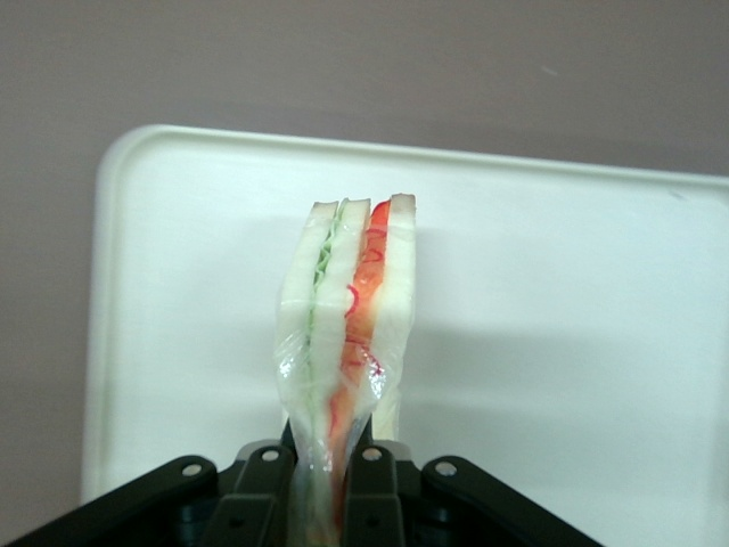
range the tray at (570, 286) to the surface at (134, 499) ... 23.8 cm.
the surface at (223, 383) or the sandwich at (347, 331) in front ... The sandwich at (347, 331).
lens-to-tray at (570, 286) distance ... 25.8 cm.
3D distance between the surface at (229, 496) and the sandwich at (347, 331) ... 5.8 cm.
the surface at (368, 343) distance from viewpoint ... 13.7 cm.
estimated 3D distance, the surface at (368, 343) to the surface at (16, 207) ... 23.4 cm.
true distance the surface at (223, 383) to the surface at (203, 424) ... 2.7 cm.
